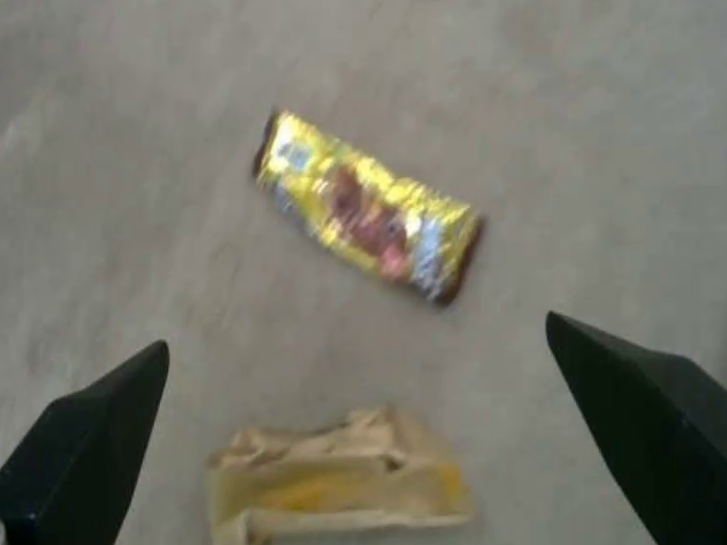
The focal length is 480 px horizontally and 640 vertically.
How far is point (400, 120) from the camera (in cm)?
45.6
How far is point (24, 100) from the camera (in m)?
0.481
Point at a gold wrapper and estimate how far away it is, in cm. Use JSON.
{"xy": [369, 207], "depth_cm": 42.1}
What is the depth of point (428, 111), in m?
0.460
